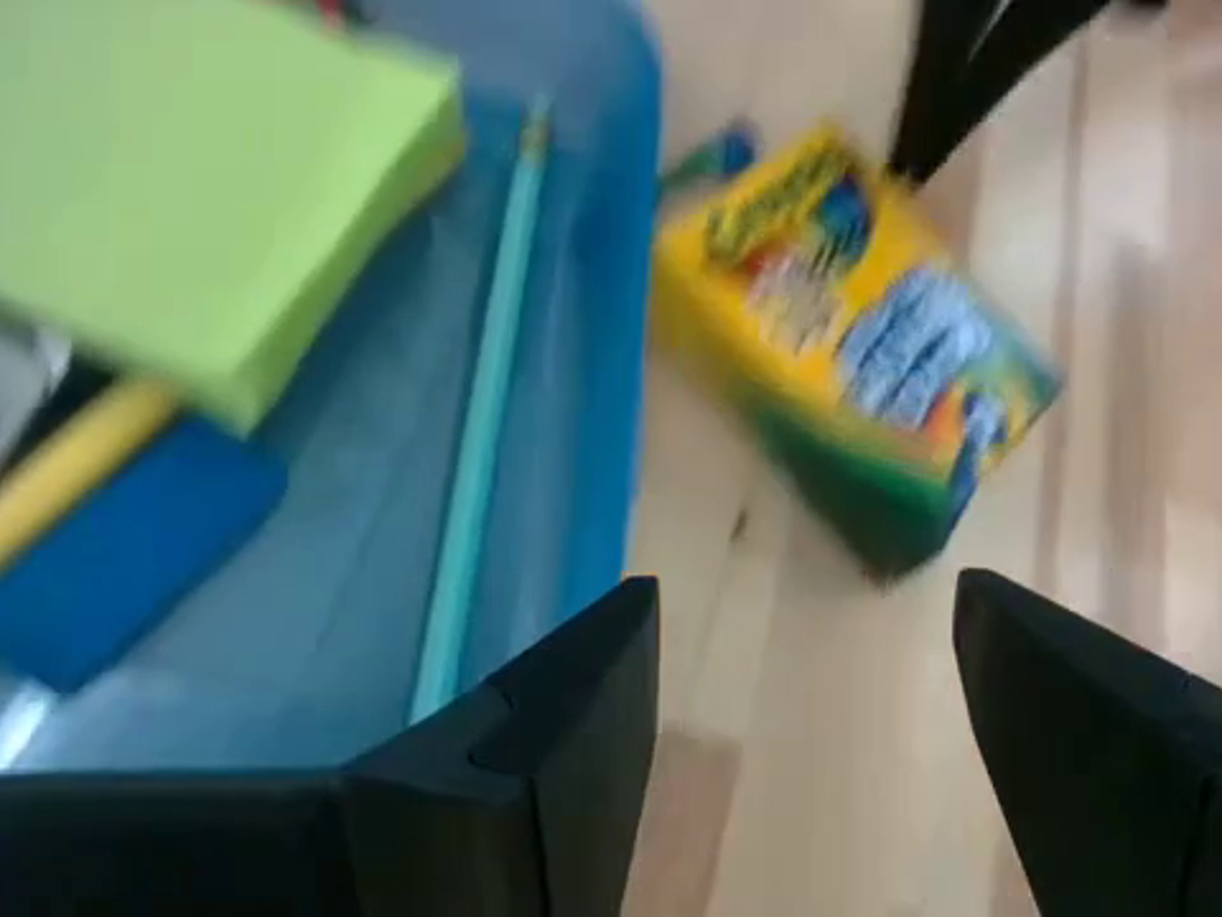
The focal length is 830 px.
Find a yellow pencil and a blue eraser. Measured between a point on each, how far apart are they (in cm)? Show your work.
Yellow pencil: pixel (36, 510), depth ≈ 13.4 cm
Blue eraser: pixel (113, 548), depth ≈ 14.0 cm
Offset across the image ≈ 1.1 cm
Depth offset = 14.0 - 13.4 = 0.6 cm
Straight-line distance = sqrt(offset across the image^2 + depth offset^2) = sqrt(1.1^2 + 0.6^2) = 1.3 cm
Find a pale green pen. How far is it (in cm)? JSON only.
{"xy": [482, 434], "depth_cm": 17.7}
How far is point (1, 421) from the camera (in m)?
0.138
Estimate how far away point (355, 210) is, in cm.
15.0
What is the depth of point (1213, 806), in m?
0.058
